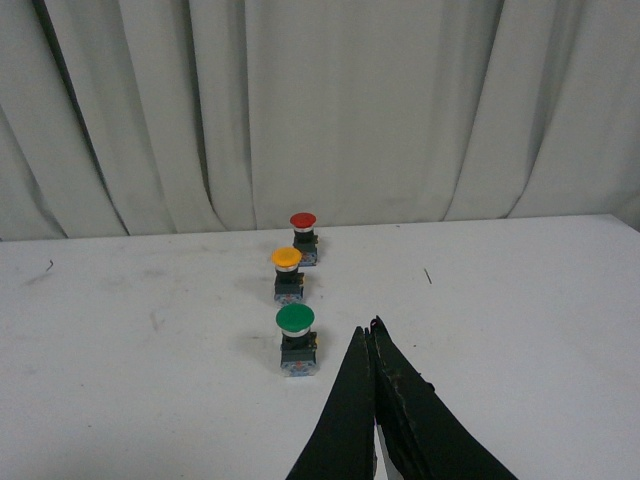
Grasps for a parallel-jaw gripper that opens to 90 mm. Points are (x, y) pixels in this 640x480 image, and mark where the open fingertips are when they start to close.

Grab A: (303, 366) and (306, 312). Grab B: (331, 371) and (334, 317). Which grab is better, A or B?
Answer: A

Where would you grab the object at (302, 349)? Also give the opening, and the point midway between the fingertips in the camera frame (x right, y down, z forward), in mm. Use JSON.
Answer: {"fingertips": [[267, 340], [324, 334]], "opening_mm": 58, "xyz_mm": [-25, 96, 412]}

